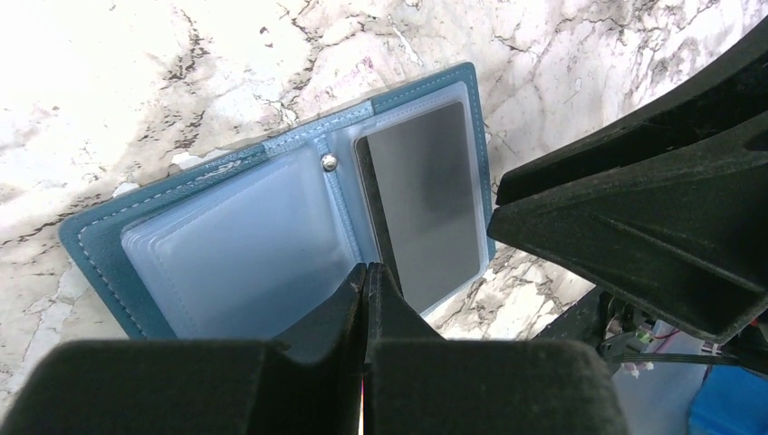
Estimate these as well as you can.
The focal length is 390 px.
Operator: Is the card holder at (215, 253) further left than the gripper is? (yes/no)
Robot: Yes.
